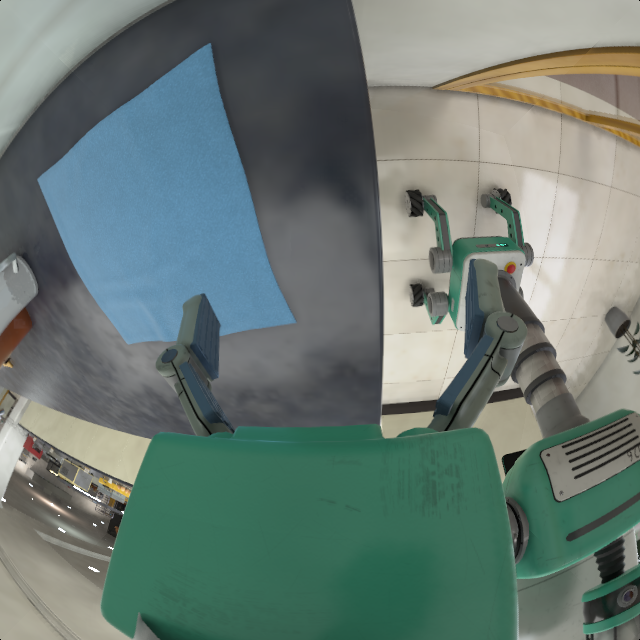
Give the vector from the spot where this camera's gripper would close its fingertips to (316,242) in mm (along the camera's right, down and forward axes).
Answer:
(-9, -53, 99)

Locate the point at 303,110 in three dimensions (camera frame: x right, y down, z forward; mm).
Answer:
(-12, -150, 155)

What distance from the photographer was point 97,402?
51.2cm

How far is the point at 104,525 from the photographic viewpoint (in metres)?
7.514

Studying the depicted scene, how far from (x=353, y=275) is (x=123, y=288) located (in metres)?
0.270

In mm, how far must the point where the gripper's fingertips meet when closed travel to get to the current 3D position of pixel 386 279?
1169

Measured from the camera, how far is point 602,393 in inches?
57.85

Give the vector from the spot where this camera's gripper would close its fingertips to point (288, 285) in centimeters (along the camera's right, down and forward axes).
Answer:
(-3.6, -2.0, 12.9)

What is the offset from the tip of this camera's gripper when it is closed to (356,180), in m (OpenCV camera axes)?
(0.021, -0.094, 0.062)

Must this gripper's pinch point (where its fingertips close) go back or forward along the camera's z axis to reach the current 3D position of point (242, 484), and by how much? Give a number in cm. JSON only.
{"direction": "back", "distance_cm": 8.7}

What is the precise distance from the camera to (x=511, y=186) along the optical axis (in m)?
0.869

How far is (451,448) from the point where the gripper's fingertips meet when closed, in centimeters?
9.6

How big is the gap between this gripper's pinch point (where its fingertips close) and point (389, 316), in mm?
1302

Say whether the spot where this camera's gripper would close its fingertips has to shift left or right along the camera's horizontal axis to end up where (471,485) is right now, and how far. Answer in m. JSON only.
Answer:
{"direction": "right", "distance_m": 0.017}

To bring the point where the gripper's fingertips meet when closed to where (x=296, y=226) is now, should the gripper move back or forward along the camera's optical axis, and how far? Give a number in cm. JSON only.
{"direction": "forward", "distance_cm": 9.0}

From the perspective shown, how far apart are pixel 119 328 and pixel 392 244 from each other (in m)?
1.064

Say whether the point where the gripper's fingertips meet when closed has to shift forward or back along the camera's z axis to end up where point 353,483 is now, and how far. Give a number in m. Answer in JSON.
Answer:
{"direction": "back", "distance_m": 0.089}

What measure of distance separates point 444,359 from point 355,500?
1.723 meters

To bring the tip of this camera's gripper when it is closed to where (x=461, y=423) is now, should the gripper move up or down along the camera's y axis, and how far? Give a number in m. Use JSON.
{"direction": "down", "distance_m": 0.039}

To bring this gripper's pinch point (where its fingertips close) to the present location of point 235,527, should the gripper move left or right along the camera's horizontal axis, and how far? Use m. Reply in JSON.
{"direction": "left", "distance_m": 0.020}
